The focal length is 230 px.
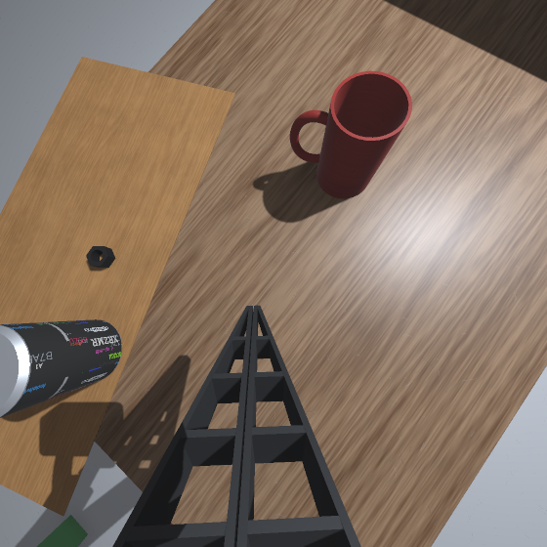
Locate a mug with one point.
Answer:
[363, 116]

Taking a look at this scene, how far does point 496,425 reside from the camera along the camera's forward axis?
0.809 ft

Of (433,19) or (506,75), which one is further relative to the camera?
(433,19)

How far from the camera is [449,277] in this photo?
27.3cm

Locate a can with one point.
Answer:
(53, 359)

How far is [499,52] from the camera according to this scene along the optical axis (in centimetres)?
31.5

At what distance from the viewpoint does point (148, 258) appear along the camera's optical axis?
0.301 meters

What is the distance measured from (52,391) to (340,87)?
1.223ft

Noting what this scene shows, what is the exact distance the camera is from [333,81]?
1.066ft

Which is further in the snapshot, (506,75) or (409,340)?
(506,75)

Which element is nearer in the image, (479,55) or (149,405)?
(149,405)

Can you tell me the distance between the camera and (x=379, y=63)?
324 millimetres

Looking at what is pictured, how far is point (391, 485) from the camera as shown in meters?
0.244

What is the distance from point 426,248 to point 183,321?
312 millimetres

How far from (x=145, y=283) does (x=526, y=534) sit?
1661mm

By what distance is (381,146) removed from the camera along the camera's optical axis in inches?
8.01

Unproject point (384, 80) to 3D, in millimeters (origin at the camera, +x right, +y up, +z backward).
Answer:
(100, 174, -207)

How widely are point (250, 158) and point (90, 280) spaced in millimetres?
268

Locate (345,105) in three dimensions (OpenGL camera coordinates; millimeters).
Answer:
(73, 170, -232)

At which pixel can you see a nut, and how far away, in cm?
(98, 253), 30.1 cm
